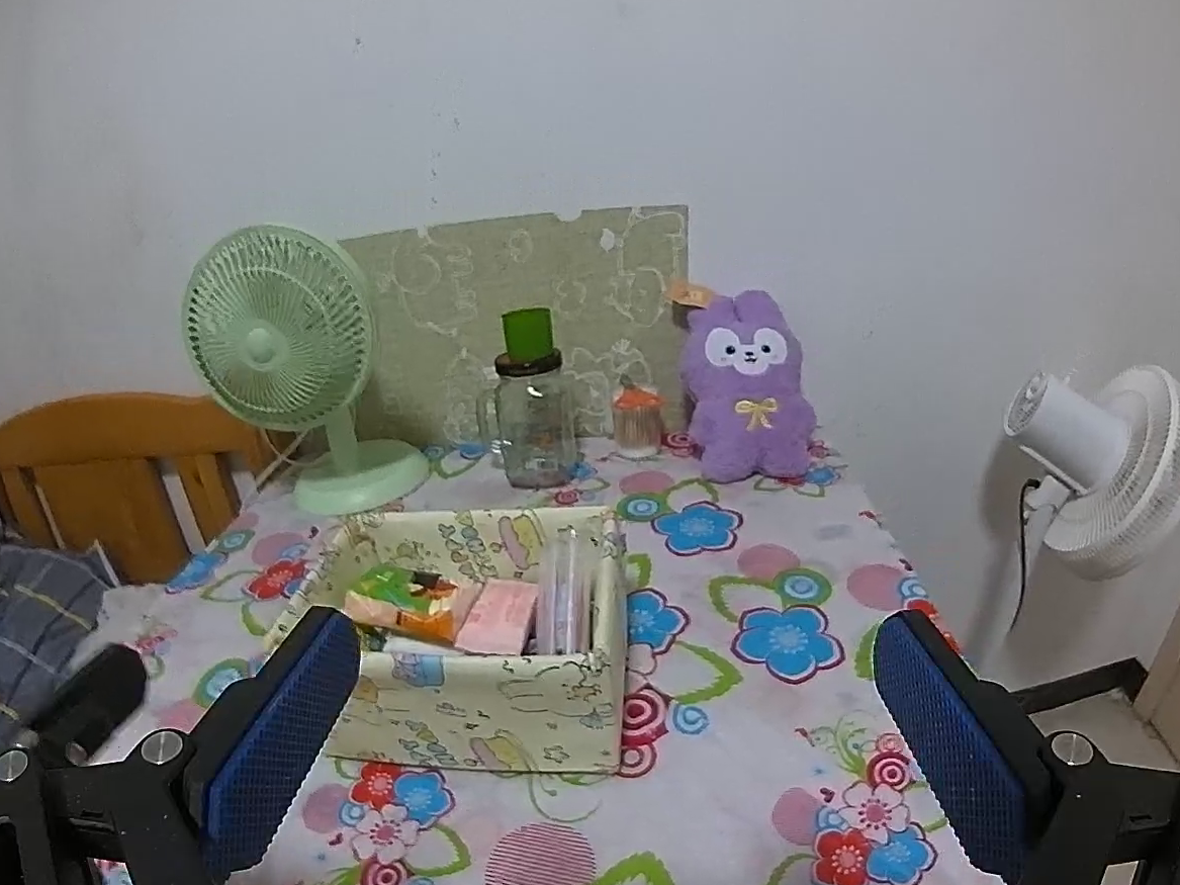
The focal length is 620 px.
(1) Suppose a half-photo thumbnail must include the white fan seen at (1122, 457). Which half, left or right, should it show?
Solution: Right
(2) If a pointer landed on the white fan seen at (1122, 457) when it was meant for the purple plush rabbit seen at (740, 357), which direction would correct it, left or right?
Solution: Left
